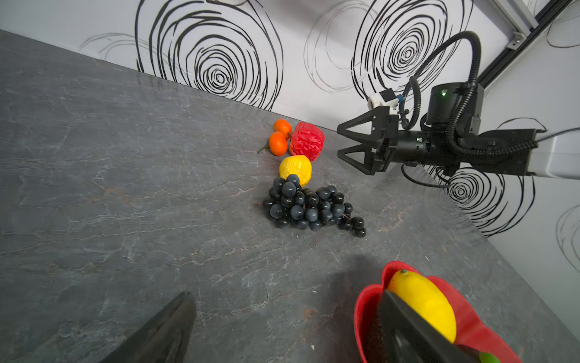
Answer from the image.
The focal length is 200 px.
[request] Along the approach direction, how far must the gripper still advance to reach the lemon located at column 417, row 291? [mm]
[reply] About 87 mm along the axis.
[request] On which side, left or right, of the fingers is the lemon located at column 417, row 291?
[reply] I'm going with right.
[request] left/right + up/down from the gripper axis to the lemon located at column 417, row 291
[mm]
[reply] You'd move 143 mm right and 113 mm down.
